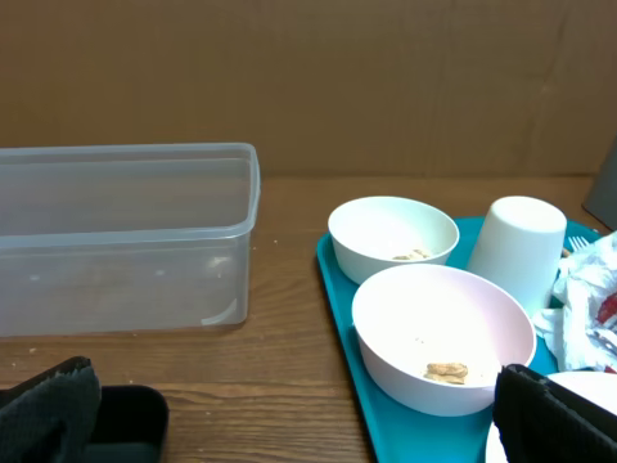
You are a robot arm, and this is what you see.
The distance between the lens and the point at (x=178, y=45) is 53 centimetres.
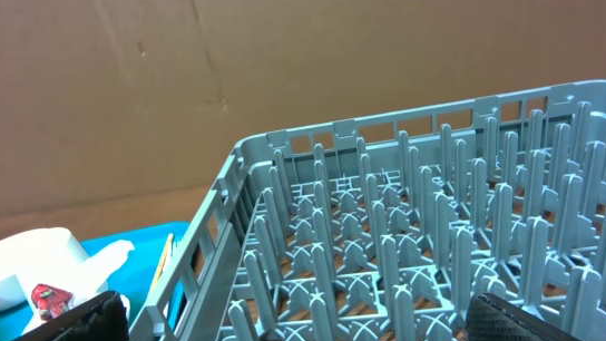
The distance between the lens and the point at (x=596, y=201) is 36 centimetres.
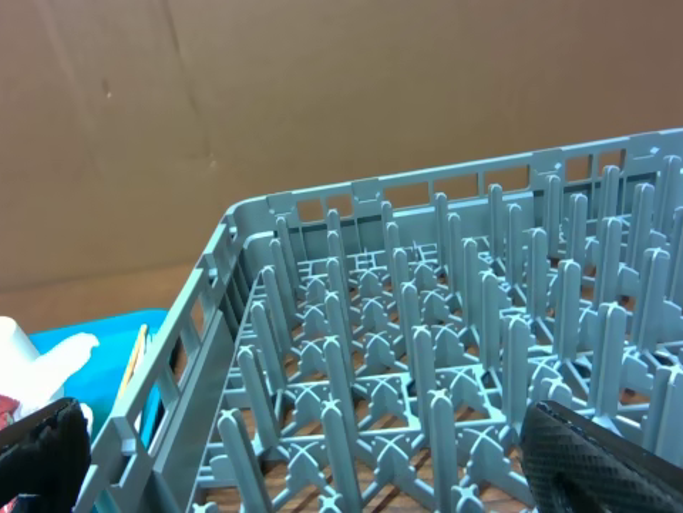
The distance between the lens and the point at (x=289, y=254) is 49 centimetres.
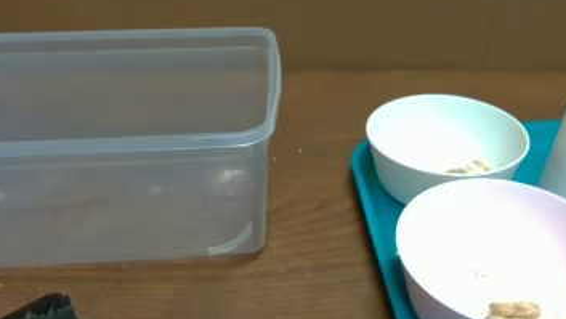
The distance between the lens and the point at (x=297, y=106) is 54 centimetres.
